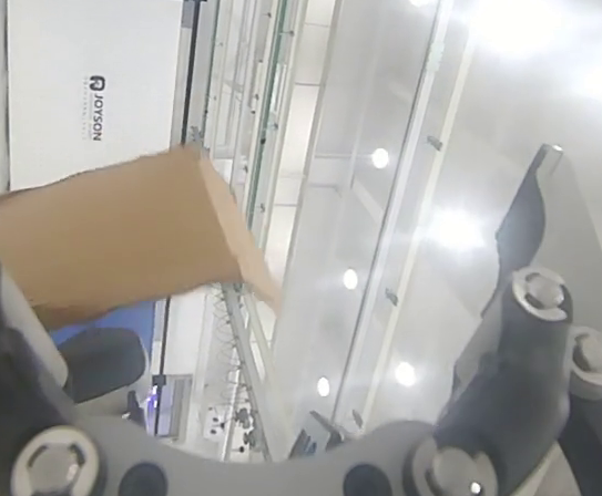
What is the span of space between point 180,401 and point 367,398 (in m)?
2.356

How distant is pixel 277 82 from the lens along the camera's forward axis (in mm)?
6041

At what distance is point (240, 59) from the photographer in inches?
238.25

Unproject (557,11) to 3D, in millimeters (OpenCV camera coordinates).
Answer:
(2163, -1943, 4239)

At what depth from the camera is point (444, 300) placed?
618.5cm

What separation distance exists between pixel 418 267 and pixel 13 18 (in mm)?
4899

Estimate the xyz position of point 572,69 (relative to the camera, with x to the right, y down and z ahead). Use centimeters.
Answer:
(230.7, -148.5, 439.3)

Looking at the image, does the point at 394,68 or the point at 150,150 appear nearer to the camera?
the point at 150,150

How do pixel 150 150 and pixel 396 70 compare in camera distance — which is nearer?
pixel 150 150

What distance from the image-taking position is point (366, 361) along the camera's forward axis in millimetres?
6944

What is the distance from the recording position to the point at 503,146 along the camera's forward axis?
514.4cm

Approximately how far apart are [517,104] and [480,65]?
499mm

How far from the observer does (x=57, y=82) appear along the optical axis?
2879 millimetres

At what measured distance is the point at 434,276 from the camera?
20.364 ft

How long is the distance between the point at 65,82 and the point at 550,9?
389.7 centimetres

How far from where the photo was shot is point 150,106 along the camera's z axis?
120.69 inches

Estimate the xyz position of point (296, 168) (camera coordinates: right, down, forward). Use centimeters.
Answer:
(-4.9, -99.2, 672.1)

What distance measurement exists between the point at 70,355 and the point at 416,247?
588.7 centimetres

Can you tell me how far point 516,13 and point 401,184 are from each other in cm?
204.2

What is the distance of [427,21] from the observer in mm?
4867
